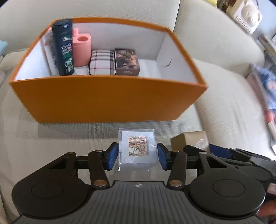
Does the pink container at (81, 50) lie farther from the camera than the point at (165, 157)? Yes
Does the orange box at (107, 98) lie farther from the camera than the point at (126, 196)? Yes
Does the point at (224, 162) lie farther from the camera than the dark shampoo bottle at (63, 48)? No
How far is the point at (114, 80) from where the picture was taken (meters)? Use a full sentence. The range from the camera to the point at (114, 80) is 0.136 meters.
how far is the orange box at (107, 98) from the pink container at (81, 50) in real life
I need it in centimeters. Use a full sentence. The segment joining the pink container at (81, 50) and the orange box at (107, 98) has a length of 16.6 centimeters.
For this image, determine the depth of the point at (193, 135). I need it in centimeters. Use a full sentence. From the lens, the point at (193, 135) is about 18.2 centimeters away.
